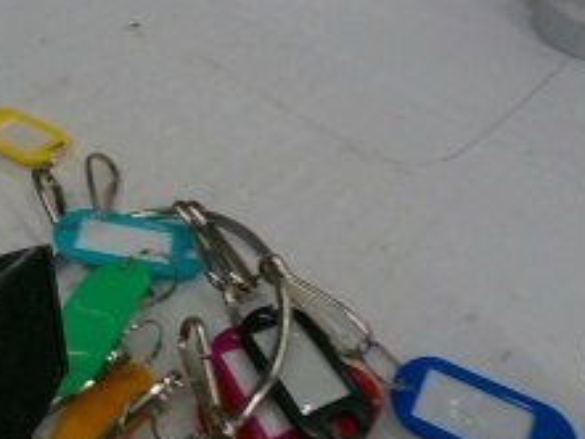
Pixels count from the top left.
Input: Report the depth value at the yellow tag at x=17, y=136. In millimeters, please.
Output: Depth: 222 mm.
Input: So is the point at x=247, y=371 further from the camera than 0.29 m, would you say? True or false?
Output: False.
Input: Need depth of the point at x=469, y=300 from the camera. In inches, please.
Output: Around 6.9 in.
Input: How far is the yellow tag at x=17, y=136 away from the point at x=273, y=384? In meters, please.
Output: They're about 0.151 m apart.
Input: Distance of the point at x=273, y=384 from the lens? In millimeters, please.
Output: The depth is 140 mm.
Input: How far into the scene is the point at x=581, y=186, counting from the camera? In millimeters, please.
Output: It's 206 mm away.
